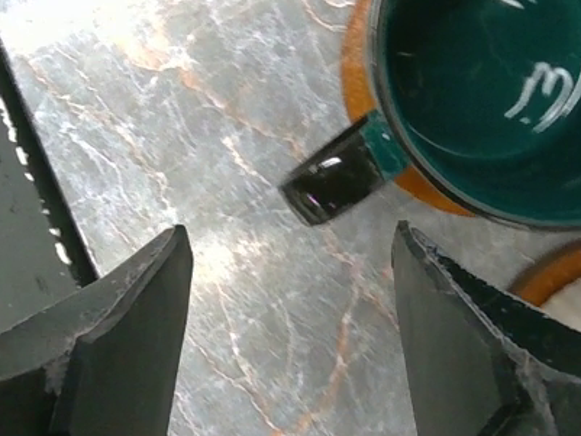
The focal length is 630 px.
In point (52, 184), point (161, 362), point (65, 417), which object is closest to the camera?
point (65, 417)

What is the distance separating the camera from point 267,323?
25.2 cm

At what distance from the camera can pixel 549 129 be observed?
0.210m

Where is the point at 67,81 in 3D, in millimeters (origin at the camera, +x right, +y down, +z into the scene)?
(-85, -52, 237)

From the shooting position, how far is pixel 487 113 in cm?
21.6

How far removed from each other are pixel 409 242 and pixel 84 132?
15.5cm

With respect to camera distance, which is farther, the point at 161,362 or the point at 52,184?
the point at 52,184

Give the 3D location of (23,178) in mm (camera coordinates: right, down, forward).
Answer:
(-104, -16, 246)

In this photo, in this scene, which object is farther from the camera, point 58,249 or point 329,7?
point 58,249

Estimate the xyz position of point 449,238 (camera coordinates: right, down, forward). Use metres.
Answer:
(0.061, 0.007, 0.241)

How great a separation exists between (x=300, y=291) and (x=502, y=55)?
0.378ft

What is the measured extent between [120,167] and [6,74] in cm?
5.8

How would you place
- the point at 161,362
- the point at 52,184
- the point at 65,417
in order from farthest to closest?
the point at 52,184
the point at 161,362
the point at 65,417

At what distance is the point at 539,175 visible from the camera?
185 mm

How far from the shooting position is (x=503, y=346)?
80 mm

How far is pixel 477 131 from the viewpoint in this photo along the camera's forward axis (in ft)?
0.713

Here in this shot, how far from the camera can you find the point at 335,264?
0.806 ft

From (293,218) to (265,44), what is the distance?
0.219ft

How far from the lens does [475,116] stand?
0.711 feet

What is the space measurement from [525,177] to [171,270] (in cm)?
11.5

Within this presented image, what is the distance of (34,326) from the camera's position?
9.0 cm

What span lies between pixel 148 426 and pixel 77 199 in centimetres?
15.5

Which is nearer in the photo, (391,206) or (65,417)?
(65,417)
